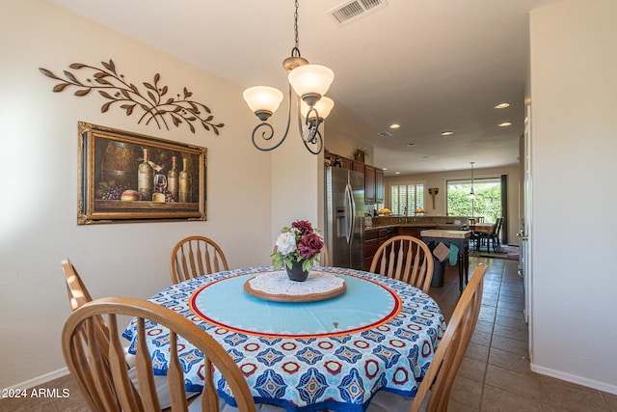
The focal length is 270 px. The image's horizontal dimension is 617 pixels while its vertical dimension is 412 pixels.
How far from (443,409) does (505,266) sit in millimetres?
6130

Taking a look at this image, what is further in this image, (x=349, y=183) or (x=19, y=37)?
(x=349, y=183)

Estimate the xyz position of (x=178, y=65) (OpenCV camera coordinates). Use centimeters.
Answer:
(-122, -133, 259)

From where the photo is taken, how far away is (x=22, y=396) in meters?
1.71

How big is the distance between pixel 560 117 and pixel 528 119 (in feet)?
1.23

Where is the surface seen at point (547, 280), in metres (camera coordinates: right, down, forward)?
(1.67, 0.52, 1.92)

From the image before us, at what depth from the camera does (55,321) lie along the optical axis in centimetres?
189

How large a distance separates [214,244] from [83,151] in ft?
3.73

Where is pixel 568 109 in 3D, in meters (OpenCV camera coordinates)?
(1.75, -0.65, 1.85)

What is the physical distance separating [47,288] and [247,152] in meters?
2.10

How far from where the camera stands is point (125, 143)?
2.19m

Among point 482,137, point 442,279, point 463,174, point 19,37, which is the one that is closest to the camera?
point 19,37

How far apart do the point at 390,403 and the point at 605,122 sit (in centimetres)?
217

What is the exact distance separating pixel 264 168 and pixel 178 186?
1181 mm

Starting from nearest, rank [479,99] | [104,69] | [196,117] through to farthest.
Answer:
[104,69]
[196,117]
[479,99]

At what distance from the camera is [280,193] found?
11.5ft

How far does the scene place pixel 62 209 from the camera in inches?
75.1

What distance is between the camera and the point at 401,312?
3.78 feet

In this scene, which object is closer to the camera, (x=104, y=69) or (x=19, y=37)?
(x=19, y=37)

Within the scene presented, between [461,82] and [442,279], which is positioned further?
[442,279]

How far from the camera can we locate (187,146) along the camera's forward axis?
8.56 ft

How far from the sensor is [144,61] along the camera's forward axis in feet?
7.69

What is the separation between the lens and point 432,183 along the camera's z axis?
33.8ft
